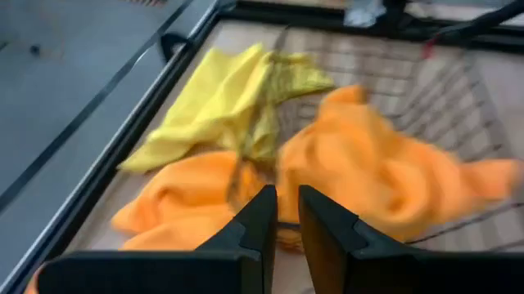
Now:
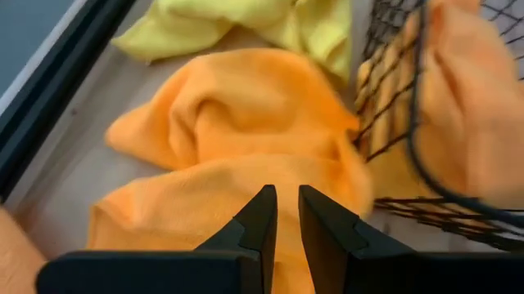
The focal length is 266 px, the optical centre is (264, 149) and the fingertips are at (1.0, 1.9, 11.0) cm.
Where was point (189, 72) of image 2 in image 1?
[160, 175]
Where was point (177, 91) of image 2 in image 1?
[151, 188]
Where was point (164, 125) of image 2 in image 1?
[143, 210]
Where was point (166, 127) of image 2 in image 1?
[144, 211]
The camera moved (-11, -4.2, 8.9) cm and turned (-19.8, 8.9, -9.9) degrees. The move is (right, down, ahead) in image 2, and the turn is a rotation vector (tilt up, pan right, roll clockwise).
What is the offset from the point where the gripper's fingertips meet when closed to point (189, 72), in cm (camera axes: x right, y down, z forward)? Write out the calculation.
Same point in image 1: (160, 175)
Lens distortion: small
Corrected for the turn = (160, 175) rotated by (19.8, -8.9, 9.9) degrees = (108, 55)
Disparity in x = 108 - 189 = -81 px
Pixels from centre = 108 - 264 = -156 px
Depth = (focal length * move right - pixels from centre * move ahead) / disparity = (266 * (-11) - (-156) * 8.9) / (-81) = (-2926 - (-1388.4)) / (-81) = -1537.6 / (-81) = 19.0 cm
Right of the camera = (x - centre x) * depth / focal length = (189 - 264) * 19.0 / 266 = -5.4 cm
Down from the camera = (y - centre y) * depth / focal length = (72 - 149) * 19.0 / 266 = -5.5 cm
Offset = (right, down, depth) - fingertips = (-5.4, -5.5, 19.0) - (1.0, 1.9, 11.0) = (-6.4, -7.4, 8.0) cm
Between the fingers? no
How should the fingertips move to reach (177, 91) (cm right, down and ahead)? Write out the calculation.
Same point in image 1: (151, 188)
Lens distortion: small
Corrected for the turn = (151, 188) rotated by (19.8, -8.9, 9.9) degrees = (97, 68)
Disparity in x = 97 - 177 = -80 px
Pixels from centre = 97 - 264 = -167 px
Depth = (focal length * move right - pixels from centre * move ahead) / disparity = (266 * (-11) - (-167) * 8.9) / (-80) = (-2926 - (-1486.3)) / (-80) = -1439.7 / (-80) = 18.0 cm
Right of the camera = (x - centre x) * depth / focal length = (177 - 264) * 18.0 / 266 = -5.9 cm
Down from the camera = (y - centre y) * depth / focal length = (91 - 149) * 18.0 / 266 = -3.9 cm
Offset = (right, down, depth) - fingertips = (-5.9, -3.9, 18.0) - (1.0, 1.9, 11.0) = (-6.9, -5.8, 7.0) cm
Between the fingers? no
